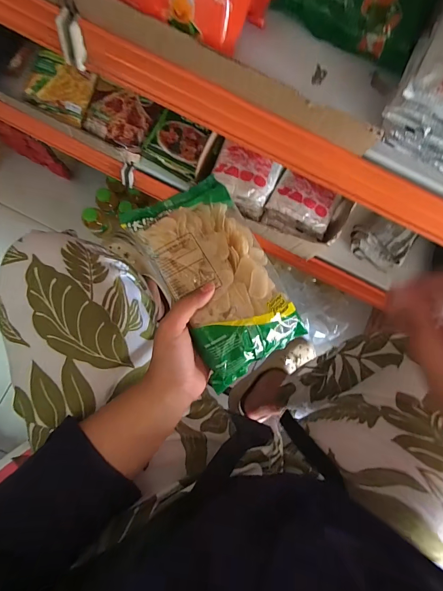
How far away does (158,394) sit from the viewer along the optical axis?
0.946ft

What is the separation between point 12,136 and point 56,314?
689 mm

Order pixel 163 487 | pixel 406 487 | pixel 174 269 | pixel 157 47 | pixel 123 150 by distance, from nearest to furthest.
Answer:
pixel 157 47, pixel 174 269, pixel 163 487, pixel 406 487, pixel 123 150

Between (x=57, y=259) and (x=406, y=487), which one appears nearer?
(x=57, y=259)

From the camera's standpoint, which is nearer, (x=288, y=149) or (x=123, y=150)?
(x=288, y=149)

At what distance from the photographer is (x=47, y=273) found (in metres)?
0.325

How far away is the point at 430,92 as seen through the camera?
196 millimetres

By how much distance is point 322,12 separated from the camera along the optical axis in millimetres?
242

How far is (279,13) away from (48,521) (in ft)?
1.568

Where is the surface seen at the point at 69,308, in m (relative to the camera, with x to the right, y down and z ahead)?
(-0.159, 0.012, 0.326)

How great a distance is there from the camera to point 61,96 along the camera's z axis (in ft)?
1.492

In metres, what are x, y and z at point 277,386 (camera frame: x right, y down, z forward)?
(0.118, 0.191, 0.690)

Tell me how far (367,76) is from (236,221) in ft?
0.548

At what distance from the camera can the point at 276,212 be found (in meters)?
0.422

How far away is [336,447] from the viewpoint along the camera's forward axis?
446mm

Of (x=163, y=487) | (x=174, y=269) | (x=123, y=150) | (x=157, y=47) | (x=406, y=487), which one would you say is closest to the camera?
(x=157, y=47)

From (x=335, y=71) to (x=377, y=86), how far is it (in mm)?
37

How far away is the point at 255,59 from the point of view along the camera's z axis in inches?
9.77

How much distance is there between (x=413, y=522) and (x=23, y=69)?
0.809m

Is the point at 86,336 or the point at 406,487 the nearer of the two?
the point at 86,336

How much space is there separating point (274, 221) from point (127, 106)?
27.9 cm

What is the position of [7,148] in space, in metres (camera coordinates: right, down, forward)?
(-0.555, -0.382, 0.781)

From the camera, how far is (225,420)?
44.2cm
